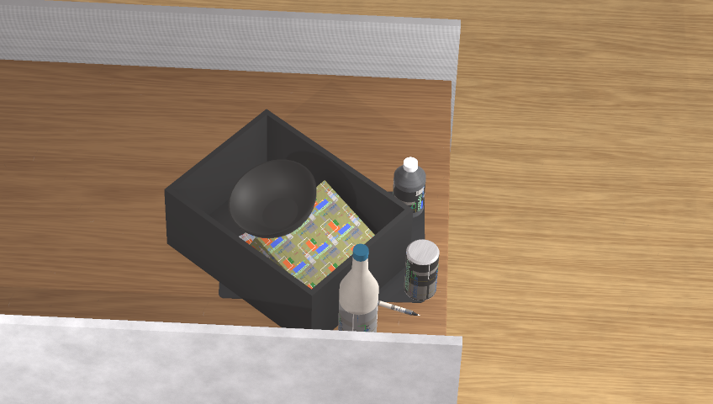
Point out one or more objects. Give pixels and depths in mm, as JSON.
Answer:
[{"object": "bowl", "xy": [272, 199], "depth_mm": 4919}, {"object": "can", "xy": [421, 269], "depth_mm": 4845}]

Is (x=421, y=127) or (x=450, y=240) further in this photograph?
(x=450, y=240)

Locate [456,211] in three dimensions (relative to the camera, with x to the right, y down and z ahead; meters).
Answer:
(0.246, 0.024, 5.958)

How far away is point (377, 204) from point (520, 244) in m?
1.044

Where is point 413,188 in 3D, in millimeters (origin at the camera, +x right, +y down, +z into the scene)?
(116, -28, 4995)

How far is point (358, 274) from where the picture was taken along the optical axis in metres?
4.651

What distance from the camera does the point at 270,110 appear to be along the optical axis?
525.6cm

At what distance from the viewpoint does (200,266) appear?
4961 millimetres

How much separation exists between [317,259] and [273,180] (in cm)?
18.4

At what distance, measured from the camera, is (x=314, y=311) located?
4759 mm

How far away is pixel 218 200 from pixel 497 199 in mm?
1128

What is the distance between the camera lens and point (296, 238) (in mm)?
4896

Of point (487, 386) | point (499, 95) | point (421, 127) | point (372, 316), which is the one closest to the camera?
point (372, 316)

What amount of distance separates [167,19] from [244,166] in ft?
1.292

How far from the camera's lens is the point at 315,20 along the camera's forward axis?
5204 millimetres

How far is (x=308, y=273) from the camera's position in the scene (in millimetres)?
4874

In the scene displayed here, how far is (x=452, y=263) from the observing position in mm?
5850

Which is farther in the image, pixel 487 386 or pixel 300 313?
pixel 487 386
